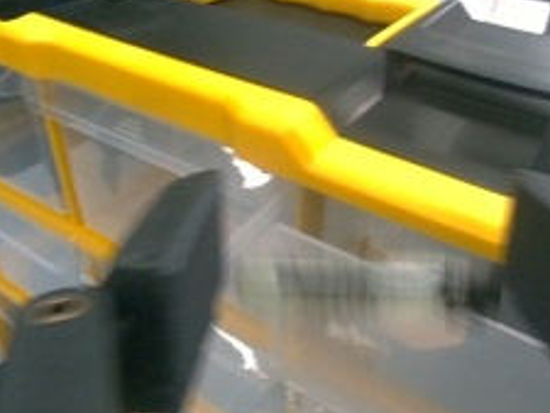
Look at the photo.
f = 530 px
[request] How far does the camera sit from the spot at [40, 89]?
[reply] about 202 mm
[request] Could you tell me how far apart the spot at [189, 208] and the spot at [473, 103] really are?
[reply] about 119 mm
[request] How far away does the spot at [189, 208] sit from the point where this was shot?
[reply] about 90 mm
[request] How far away from the viewer does the spot at [79, 186] sit?
[reply] about 240 mm
[request] What's the z-distance of the spot at [473, 103] from the camera?
[reply] about 170 mm
[request] Guess how far the spot at [353, 194] is from the lens.
[reply] about 138 mm
[request] i need the depth for the spot at [143, 30]
[reply] about 190 mm
